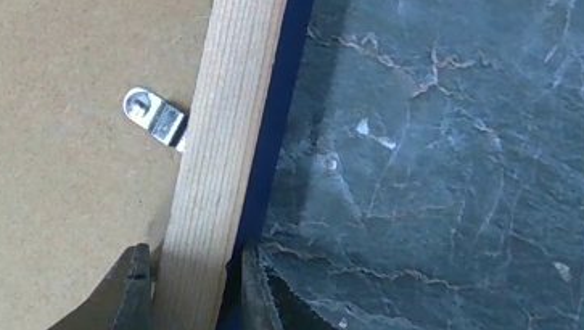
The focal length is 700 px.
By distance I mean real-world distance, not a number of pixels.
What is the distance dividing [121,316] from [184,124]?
62 millimetres

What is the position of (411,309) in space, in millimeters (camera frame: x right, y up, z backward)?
(24, -30, -148)

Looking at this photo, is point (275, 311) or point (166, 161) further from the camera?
point (166, 161)

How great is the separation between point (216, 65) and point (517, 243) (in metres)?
0.070

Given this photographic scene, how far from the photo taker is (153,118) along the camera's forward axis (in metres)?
0.151

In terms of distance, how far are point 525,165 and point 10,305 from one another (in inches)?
4.72

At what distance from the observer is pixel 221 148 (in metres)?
0.141

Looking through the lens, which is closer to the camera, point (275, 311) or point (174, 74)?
point (275, 311)

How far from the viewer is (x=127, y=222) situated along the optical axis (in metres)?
0.154

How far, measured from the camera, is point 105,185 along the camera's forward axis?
0.507 ft

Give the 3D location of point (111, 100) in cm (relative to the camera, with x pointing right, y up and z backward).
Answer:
(-4.1, 1.5, -15.4)

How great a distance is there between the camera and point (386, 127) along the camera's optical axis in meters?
0.149

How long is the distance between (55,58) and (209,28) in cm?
4.1

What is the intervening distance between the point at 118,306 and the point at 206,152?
0.048 metres

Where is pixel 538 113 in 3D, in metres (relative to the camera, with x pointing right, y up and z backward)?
(0.047, 0.010, -0.142)

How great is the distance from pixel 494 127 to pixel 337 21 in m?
0.039

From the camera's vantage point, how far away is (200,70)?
0.141 metres

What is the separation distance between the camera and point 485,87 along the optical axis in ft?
0.472

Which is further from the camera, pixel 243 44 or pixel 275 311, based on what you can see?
pixel 243 44

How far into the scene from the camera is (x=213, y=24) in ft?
0.463

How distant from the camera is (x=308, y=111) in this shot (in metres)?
0.152
